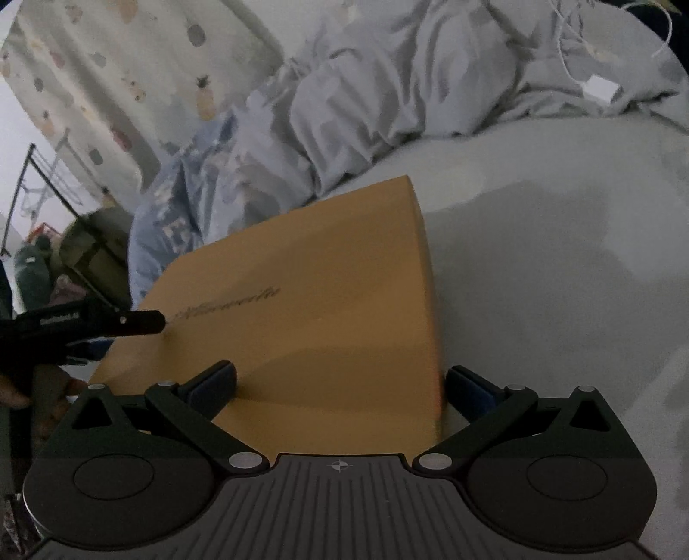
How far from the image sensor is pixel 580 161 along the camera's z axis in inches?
11.26

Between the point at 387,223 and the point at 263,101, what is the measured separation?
841 mm

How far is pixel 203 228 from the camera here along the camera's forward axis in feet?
2.23

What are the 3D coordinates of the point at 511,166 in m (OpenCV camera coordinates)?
(0.216, -0.151, 0.352)

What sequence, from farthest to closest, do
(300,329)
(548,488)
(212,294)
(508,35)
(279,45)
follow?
1. (279,45)
2. (508,35)
3. (212,294)
4. (300,329)
5. (548,488)

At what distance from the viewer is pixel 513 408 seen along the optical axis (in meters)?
0.07

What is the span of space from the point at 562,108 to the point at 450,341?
0.41 metres

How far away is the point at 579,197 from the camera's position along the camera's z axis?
0.26 m

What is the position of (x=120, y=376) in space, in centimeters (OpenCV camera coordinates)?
(-15.3, 6.3, 18.2)

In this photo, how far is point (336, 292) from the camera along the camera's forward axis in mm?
165

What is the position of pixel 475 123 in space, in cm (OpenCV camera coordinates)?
(21.0, -25.3, 43.3)

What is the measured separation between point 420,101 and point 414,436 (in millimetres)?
573

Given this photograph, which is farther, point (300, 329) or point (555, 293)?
point (555, 293)

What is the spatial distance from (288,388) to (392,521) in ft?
0.30

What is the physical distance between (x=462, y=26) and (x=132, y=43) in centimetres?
113.6

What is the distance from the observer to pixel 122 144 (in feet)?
3.30

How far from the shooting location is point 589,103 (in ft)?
1.05

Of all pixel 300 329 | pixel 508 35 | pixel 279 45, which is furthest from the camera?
pixel 279 45

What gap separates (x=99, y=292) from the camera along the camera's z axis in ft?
3.86

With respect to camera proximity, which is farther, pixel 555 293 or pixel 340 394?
pixel 555 293

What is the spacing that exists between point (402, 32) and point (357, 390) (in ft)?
2.15

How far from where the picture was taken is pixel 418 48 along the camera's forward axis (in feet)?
1.56

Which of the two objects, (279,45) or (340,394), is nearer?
(340,394)
